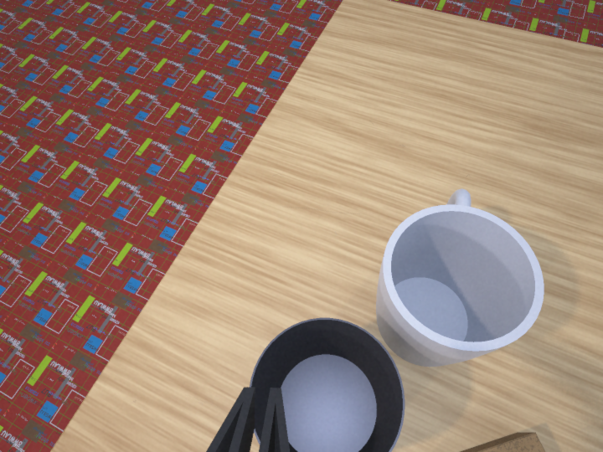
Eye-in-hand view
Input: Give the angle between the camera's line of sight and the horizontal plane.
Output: 62°
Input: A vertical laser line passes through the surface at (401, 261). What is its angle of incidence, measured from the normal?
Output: 86°
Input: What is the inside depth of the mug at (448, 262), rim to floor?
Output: 10.0 cm
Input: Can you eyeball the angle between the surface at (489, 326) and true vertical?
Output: 4°
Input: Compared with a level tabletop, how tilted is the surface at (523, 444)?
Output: 0°
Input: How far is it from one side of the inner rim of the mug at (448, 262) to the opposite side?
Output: 7.9 cm
